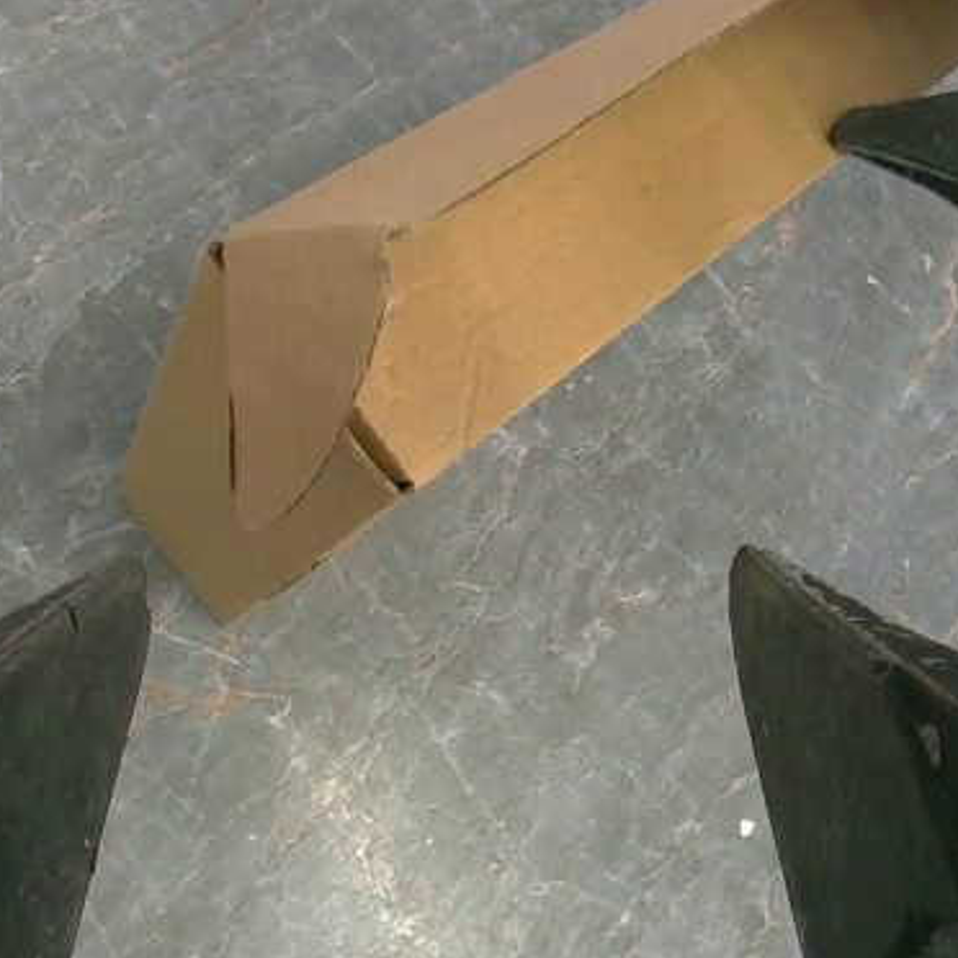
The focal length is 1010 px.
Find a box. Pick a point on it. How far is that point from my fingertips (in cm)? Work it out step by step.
Where the fingertips would meet: at (435, 583), depth ≈ 14.9 cm
Box: at (369, 325), depth ≈ 16.7 cm
Ahead = object depth − fingertip depth = 16.7 − 14.9 = 1.8 cm
Right of the fingertips ≈ -1.1 cm
Down from the fingertips ≈ -4.0 cm
Total distance = √(ahead² + right² + down²) = √(1.8² + (-1.1)² + (-4.0)²) = 4.5 cm
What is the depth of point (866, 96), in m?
0.278
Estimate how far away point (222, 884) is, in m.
0.325
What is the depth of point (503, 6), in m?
0.483
